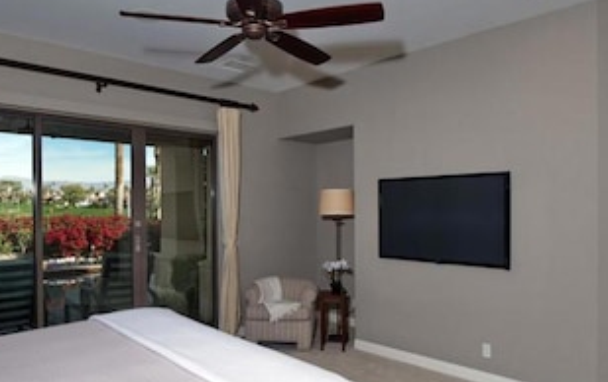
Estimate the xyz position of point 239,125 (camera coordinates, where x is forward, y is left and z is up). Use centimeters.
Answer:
(543, 74, 68)

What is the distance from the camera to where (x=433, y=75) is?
4.45m

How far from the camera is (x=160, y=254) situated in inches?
196

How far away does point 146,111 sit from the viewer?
4.82m

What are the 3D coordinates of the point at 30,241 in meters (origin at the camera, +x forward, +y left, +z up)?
(4.07, 2.42, -0.47)

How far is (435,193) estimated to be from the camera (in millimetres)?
4304

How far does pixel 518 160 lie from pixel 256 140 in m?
2.91

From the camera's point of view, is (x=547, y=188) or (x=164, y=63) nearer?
(x=547, y=188)

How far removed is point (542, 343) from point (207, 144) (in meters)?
3.86

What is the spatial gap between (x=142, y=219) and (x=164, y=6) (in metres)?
2.10

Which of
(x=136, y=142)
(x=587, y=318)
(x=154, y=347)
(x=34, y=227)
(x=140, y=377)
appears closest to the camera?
(x=140, y=377)

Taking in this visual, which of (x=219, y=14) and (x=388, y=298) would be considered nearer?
(x=219, y=14)

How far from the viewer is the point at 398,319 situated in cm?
450

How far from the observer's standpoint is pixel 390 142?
473 cm

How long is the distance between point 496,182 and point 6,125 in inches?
162

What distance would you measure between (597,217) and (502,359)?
1.28 metres

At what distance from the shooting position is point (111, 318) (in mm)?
2792

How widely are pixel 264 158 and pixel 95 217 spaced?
6.79ft

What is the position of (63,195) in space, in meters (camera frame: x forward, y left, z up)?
(4.28, 2.20, -0.08)

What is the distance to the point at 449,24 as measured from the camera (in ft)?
13.2

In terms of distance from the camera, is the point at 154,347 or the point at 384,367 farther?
the point at 384,367

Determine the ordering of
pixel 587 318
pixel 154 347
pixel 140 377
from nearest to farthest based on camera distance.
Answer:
pixel 140 377 → pixel 154 347 → pixel 587 318

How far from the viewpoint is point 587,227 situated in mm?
3451
